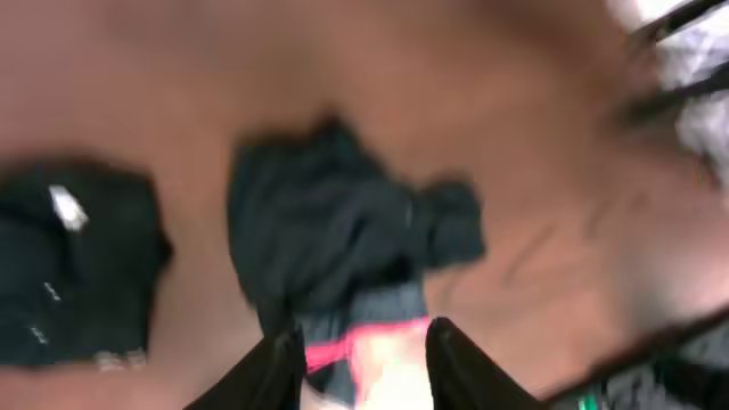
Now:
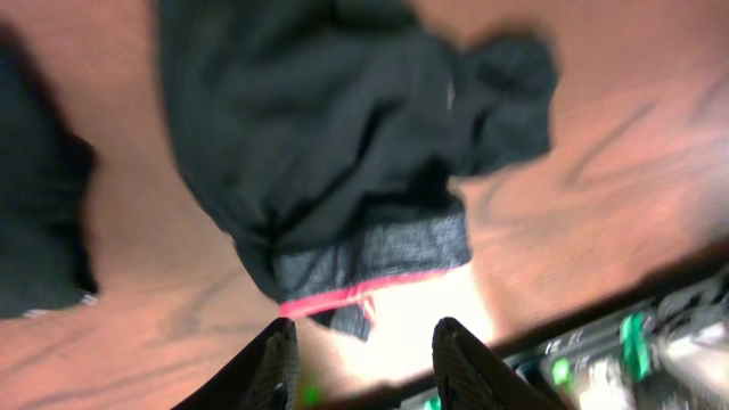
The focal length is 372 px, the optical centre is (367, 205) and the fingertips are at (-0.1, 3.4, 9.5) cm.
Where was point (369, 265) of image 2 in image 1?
[354, 319]
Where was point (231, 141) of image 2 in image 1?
[270, 235]
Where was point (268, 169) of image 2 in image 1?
[290, 253]
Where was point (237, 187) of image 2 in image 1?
[269, 267]
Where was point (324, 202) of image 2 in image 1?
[324, 280]
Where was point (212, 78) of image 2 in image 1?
[263, 200]
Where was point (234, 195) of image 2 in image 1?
[266, 272]
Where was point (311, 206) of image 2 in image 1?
[315, 283]
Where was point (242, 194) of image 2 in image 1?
[271, 271]
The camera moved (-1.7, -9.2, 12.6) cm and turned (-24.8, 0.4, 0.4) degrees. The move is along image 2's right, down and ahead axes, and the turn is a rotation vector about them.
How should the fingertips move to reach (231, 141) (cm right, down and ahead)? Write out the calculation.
In image 1: (270, 235)
Lens distortion: small
Without the rotation = (270, 235) rotated by (24.8, -0.4, -0.4) degrees = (261, 69)
Shift in y = 69 − 141 = -72 px
Pixels from centre = 69 − 205 = -136 px
Depth = (focal length × move down − pixels from centre × move ahead) / shift = (372 × (-9.2) − (-136) × 12.6) / (-72) = (-3422.4 − (-1713.6)) / (-72) = -1708.8 / (-72) = 23.7 cm
Right of the camera = (x − centre x) × depth / focal length = (231 − 367) × 23.7 / 372 = -8.7 cm
Down from the camera = (y − centre y) × depth / focal length = (141 − 205) × 23.7 / 372 = -4.1 cm
Offset = (right, down, depth) − fingertips = (-8.7, -4.1, 23.7) − (-0.1, 3.4, 9.5) = (-8.6, -7.5, 14.2) cm
If I closed now, would that point be between the fingertips? no
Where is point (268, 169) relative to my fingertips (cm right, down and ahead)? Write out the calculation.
In image 1: (290, 253)
Lens distortion: small
Without the rotation = (290, 253) rotated by (24.8, -0.4, -0.4) degrees = (284, 89)
Shift in y = 89 − 169 = -80 px
Pixels from centre = 89 − 205 = -116 px
Depth = (focal length × move down − pixels from centre × move ahead) / shift = (372 × (-9.2) − (-116) × 12.6) / (-80) = (-3422.4 − (-1461.6)) / (-80) = -1960.8 / (-80) = 24.5 cm
Right of the camera = (x − centre x) × depth / focal length = (268 − 367) × 24.5 / 372 = -6.5 cm
Down from the camera = (y − centre y) × depth / focal length = (169 − 205) × 24.5 / 372 = -2.4 cm
Offset = (right, down, depth) − fingertips = (-6.5, -2.4, 24.5) − (-0.1, 3.4, 9.5) = (-6.4, -5.8, 15.0) cm
If I closed now, would that point be between the fingertips? no
